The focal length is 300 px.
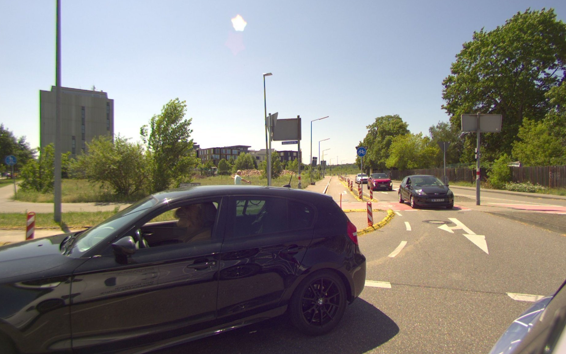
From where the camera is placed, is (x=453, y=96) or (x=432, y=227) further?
(x=453, y=96)

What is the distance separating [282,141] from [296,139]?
76cm

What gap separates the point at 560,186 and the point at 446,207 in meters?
15.9

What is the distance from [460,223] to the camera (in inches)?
364

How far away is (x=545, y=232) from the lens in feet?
25.3

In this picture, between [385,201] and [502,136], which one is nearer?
[385,201]

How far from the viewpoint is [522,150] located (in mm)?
26966

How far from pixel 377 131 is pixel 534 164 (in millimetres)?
38375

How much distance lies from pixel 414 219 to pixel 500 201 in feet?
28.7

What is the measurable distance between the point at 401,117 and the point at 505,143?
39.4 meters

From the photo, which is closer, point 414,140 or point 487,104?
point 487,104

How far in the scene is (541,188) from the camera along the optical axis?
23402 mm

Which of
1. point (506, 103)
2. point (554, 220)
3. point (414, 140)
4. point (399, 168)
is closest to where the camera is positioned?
point (554, 220)

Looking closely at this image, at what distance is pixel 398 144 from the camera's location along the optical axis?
55.5 metres

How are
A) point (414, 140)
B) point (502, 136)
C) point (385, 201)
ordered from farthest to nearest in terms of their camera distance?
point (414, 140) > point (502, 136) > point (385, 201)

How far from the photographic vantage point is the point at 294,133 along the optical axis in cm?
1568

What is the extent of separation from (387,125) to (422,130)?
323 inches

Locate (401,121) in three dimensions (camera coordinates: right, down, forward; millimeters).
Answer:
(25097, -11421, 64410)

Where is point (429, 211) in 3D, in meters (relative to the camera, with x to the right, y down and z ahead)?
(5.76, 1.31, 12.03)

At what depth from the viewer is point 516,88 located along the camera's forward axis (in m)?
38.6

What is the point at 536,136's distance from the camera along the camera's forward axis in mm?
26610

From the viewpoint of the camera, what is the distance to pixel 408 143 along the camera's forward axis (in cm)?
5342

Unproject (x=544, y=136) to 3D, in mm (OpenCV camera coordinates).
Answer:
(21967, -3279, 25583)
